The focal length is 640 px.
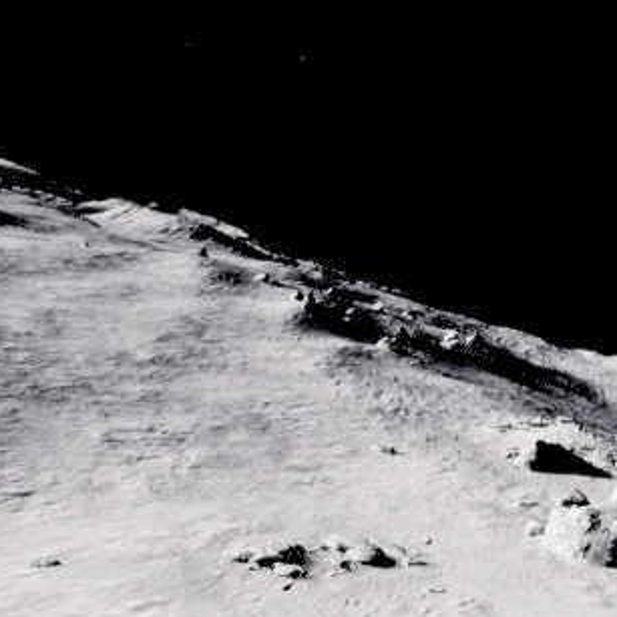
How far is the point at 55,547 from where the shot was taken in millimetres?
20651

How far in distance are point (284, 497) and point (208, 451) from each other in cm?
1063

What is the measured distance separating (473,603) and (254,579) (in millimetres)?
6654

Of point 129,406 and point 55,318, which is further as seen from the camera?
point 55,318

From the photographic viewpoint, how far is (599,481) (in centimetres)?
4376

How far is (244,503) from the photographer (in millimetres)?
28952

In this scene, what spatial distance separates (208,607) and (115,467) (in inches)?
696

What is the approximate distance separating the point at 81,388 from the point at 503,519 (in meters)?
32.0

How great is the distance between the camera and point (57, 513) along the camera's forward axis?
2456 cm

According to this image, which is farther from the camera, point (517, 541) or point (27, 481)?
point (27, 481)

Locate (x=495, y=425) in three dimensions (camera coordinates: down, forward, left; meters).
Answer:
(10.68, 57.29, -16.25)

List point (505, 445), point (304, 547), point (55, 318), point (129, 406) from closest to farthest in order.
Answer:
point (304, 547) < point (129, 406) < point (505, 445) < point (55, 318)

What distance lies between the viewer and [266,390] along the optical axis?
2371 inches

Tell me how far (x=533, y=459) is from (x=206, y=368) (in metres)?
32.0

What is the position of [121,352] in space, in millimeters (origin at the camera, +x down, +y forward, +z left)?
(4701, 62674, 18693)

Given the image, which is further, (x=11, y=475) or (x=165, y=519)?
(x=11, y=475)

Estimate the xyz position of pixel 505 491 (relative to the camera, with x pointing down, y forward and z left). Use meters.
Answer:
(11.24, 38.56, -11.75)

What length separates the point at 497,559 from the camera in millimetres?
23204

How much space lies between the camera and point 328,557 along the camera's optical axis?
2205 cm

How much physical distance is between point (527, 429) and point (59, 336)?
4501cm

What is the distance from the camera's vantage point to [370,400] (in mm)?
62872

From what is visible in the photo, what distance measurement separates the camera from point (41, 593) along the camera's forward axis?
1669 centimetres

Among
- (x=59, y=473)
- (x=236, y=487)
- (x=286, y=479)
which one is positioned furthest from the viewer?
(x=286, y=479)
